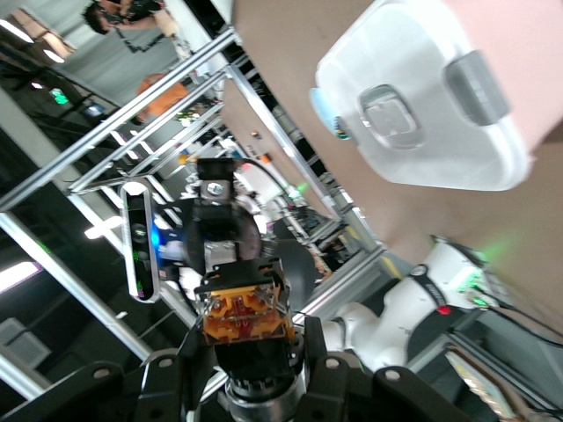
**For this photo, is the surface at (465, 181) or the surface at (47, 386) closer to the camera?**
The surface at (465, 181).

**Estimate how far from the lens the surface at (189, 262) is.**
292 millimetres.

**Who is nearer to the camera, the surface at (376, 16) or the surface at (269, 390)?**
The surface at (269, 390).

